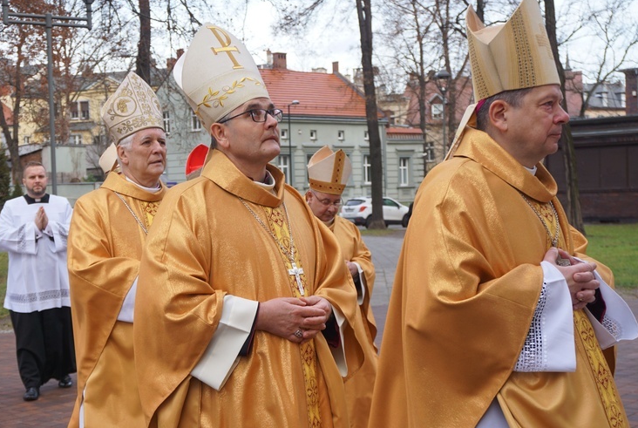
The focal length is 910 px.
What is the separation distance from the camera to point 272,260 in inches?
144

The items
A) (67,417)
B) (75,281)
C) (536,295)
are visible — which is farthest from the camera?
(67,417)

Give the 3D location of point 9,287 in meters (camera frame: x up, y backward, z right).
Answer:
(-0.69, -8.58, -2.93)

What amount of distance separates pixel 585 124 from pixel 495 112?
99.9ft

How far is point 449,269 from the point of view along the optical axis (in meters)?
3.03

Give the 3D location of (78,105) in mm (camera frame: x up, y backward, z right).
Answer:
(8194, -68731, -18205)

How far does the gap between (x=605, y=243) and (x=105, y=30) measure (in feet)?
40.1

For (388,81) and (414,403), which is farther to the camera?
(388,81)

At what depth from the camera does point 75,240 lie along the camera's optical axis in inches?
196

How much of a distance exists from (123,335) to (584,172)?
29.5 metres

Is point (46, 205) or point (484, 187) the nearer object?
point (484, 187)

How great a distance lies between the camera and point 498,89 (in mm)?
3321

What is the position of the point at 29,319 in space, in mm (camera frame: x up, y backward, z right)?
(-979, -8411, -2689)

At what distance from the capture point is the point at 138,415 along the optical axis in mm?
4602

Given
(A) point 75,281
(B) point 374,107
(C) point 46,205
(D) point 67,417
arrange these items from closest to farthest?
(A) point 75,281
(D) point 67,417
(C) point 46,205
(B) point 374,107

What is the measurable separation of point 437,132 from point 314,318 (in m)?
45.3

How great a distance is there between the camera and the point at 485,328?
3036 mm

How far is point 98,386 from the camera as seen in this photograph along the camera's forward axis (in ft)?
15.4

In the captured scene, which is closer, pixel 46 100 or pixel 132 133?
pixel 132 133

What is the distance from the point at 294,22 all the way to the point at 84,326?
21.0 metres

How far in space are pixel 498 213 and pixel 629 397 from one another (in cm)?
439

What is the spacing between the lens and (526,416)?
299 cm

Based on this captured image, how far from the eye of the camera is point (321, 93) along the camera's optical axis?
55.6 m
